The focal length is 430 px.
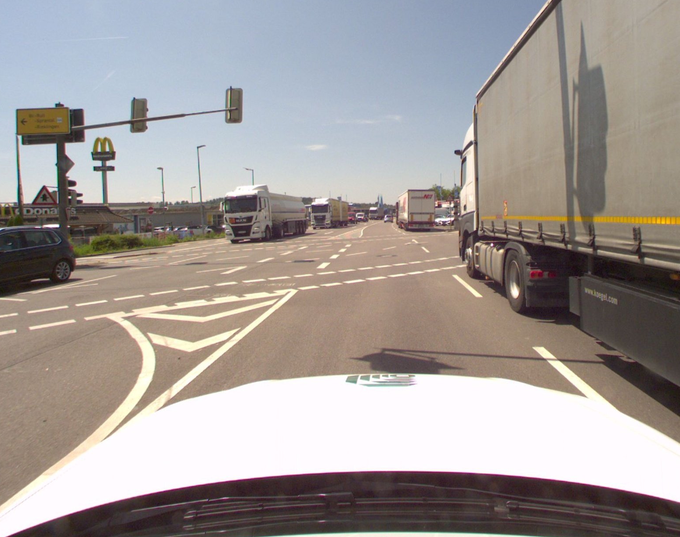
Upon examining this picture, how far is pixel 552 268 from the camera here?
548 centimetres

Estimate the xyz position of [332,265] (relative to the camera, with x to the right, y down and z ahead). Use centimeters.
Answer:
(-19, -11, 1337)

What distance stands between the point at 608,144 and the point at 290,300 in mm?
5746

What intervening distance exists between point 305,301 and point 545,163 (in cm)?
465

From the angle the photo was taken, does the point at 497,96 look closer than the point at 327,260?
Yes

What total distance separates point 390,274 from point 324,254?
22.0 feet

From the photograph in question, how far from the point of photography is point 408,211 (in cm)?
3810

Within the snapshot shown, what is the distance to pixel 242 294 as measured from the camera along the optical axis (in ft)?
28.5

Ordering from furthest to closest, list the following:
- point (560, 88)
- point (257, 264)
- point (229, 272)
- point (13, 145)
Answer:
point (13, 145), point (257, 264), point (229, 272), point (560, 88)

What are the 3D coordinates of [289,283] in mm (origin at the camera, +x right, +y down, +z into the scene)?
(-1103, 319, 10002)

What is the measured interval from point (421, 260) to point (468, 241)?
363cm

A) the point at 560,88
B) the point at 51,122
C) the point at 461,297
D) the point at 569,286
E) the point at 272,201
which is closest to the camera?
the point at 560,88

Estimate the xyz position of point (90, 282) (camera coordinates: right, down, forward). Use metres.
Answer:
(-6.49, 0.32, 11.95)

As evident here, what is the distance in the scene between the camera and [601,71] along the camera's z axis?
3.45m

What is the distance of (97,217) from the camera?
45048 millimetres

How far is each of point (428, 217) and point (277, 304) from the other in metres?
32.5

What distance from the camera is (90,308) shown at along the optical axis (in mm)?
8111

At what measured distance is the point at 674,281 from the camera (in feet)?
11.8

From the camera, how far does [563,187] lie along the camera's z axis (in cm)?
440

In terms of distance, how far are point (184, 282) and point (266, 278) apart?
193 centimetres

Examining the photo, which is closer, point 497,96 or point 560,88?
point 560,88

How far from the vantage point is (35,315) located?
7784 millimetres

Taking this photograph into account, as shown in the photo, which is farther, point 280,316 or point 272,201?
point 272,201
